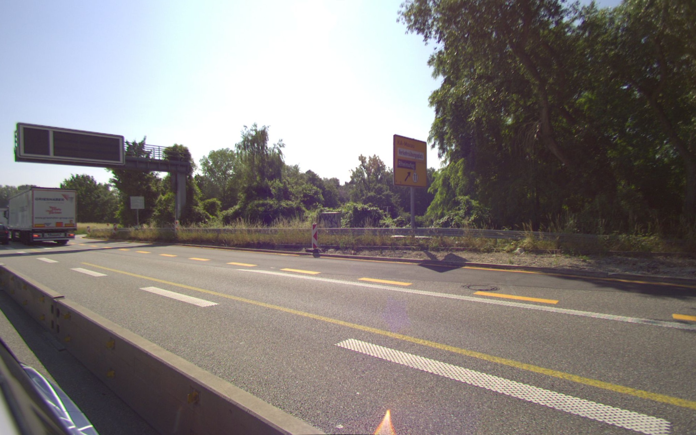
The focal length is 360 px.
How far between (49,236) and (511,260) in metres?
28.4

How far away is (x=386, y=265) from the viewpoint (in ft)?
38.0

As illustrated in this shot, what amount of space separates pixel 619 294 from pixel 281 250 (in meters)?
13.2

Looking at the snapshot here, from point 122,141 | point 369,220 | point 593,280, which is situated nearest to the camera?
point 593,280

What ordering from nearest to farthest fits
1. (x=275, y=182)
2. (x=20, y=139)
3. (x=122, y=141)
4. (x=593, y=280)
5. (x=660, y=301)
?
(x=660, y=301) → (x=593, y=280) → (x=20, y=139) → (x=122, y=141) → (x=275, y=182)

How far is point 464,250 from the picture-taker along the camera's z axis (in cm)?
1315

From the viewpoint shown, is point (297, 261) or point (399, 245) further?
point (399, 245)

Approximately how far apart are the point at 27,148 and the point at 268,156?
54.5 ft

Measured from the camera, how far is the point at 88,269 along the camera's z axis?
12247mm

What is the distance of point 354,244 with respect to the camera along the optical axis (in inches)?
601

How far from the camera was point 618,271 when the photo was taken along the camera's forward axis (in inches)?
374

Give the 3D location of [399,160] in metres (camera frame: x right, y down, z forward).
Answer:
(2.20, -2.11, 13.94)

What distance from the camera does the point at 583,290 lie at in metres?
7.28

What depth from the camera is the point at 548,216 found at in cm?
2009

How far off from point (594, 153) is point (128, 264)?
21018 mm

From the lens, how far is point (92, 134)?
78.0 ft

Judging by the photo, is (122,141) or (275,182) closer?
(122,141)

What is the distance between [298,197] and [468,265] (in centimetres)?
2072

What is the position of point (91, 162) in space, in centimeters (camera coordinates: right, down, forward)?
(-1648, -343, 2375)

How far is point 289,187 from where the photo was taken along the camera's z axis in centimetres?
2909

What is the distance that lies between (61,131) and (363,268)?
22.6 m

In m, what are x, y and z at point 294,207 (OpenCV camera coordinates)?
(-3.61, -0.62, 27.26)

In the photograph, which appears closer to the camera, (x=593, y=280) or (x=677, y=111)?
(x=593, y=280)
